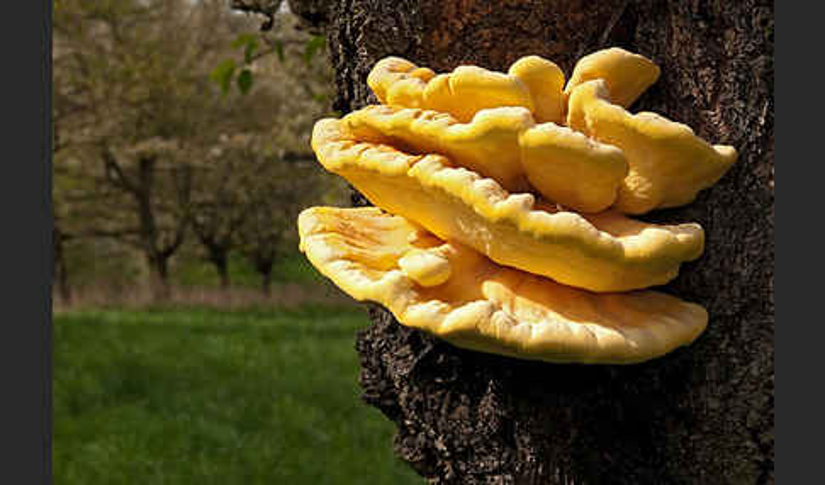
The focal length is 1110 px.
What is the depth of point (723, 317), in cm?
85.0
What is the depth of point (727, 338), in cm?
85.0
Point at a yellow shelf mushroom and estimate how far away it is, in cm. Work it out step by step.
Location: (496, 221)
Opposite edges: (319, 160), (703, 238)
Size in the image = √((703 − 319)² + (238 − 160)²) = 392 px
Physical size ≈ 28.1 cm
Distance from the camera = focal length × physical size / size in the image = 1110 × 28.1 / 392 = 79.6 cm
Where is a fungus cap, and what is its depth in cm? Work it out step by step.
Location: (489, 295)
Opposite edges: (303, 241), (693, 340)
Size in the image = √((693 − 303)² + (340 − 241)²) = 402 px
Physical size ≈ 28.9 cm
Distance from the camera = focal length × physical size / size in the image = 1110 × 28.9 / 402 = 79.8 cm
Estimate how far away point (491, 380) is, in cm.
85.7
